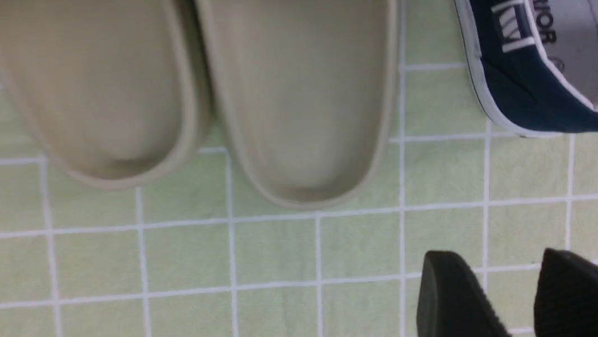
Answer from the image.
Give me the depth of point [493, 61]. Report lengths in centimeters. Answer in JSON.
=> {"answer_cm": 22.9}
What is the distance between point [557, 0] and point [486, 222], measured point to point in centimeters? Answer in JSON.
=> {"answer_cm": 12.0}
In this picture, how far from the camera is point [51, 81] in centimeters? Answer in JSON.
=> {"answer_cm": 24.4}
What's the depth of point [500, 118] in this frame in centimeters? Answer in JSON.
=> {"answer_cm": 25.8}
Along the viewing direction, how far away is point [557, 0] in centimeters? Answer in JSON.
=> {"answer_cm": 24.9}
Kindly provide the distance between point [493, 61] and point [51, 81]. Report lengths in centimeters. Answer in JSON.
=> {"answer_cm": 20.7}
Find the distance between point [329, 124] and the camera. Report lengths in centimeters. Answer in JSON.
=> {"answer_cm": 25.5}
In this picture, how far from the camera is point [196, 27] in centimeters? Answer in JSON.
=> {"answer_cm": 23.9}
